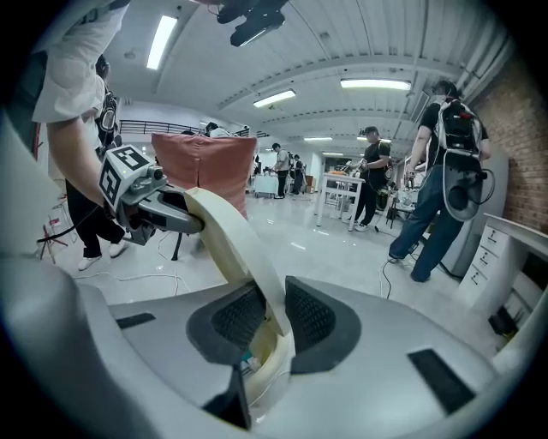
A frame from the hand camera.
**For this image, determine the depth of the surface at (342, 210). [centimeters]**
It's 245.8 cm away.

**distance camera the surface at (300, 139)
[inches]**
190.5 in, roughly.

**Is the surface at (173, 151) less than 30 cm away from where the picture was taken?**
no

